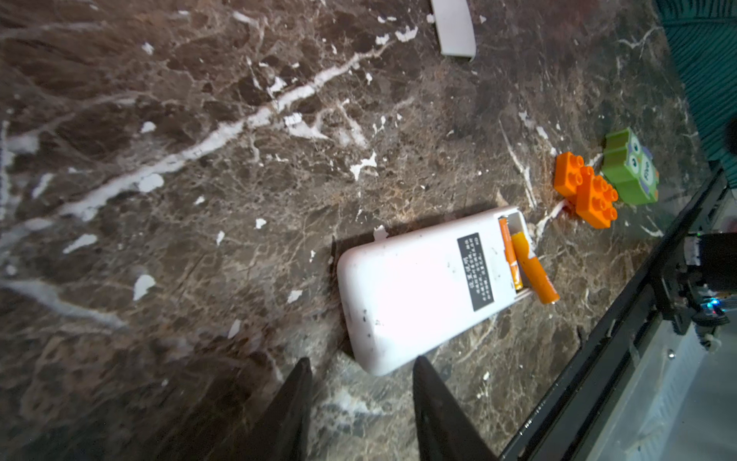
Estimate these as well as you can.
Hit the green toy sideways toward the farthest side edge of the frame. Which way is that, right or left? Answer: left
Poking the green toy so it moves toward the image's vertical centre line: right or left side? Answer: right
